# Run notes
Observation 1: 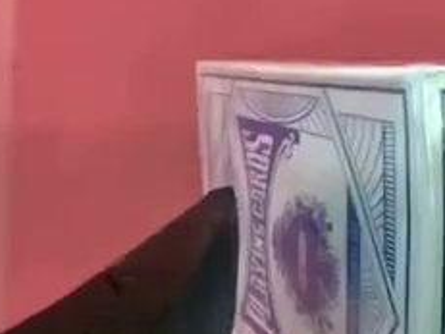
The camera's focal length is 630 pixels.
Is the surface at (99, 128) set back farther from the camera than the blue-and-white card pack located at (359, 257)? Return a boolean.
True
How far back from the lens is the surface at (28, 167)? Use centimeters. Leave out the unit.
20.0
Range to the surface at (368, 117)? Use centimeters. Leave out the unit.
8.5
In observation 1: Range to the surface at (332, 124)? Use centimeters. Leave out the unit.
9.3
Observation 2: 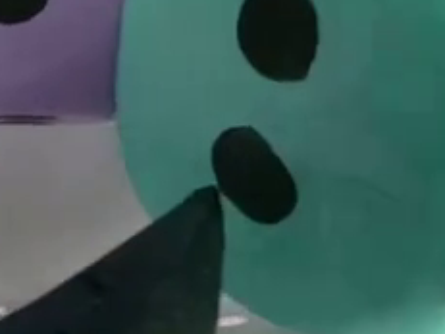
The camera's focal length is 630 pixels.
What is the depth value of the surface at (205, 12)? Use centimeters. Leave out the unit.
10.4
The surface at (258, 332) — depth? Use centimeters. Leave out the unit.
15.7
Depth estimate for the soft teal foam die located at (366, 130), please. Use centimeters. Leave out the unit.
9.1
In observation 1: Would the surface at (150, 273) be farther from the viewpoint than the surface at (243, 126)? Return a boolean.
False
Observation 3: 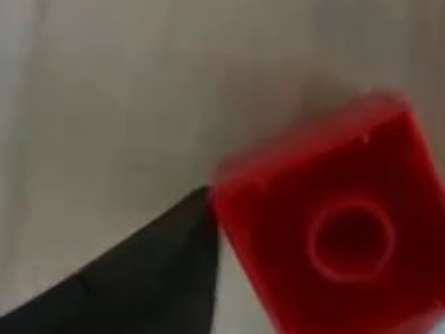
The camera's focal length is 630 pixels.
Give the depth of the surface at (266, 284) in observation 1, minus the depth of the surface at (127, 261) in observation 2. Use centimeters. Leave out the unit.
3.7
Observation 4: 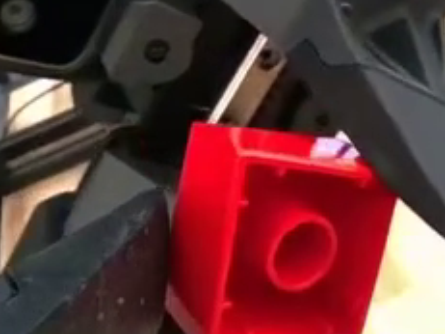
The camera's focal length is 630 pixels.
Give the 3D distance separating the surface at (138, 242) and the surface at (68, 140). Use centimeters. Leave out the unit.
59.1
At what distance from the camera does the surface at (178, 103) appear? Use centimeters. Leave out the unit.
16.4
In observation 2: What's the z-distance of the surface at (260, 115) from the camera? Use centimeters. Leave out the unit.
10.1
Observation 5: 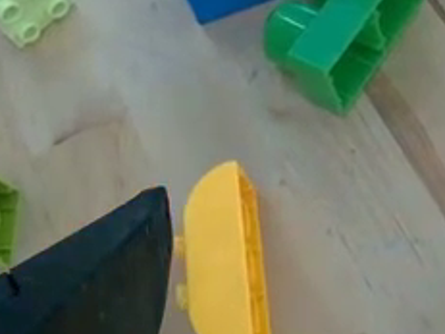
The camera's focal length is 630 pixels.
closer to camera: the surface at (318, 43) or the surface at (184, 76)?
surface at (318, 43)
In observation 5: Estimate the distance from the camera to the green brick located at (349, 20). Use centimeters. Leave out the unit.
21.9
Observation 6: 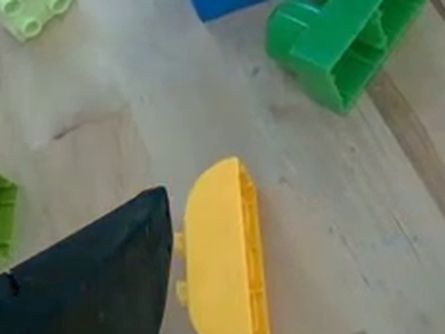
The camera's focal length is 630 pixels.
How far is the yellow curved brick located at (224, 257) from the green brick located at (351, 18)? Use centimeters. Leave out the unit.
9.5
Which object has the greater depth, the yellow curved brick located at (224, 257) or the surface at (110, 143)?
surface at (110, 143)
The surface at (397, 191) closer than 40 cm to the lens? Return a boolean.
True
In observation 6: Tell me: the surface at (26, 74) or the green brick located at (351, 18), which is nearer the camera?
green brick located at (351, 18)
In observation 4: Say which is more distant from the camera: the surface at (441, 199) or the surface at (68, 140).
surface at (68, 140)
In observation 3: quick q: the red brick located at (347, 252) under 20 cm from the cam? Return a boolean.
True
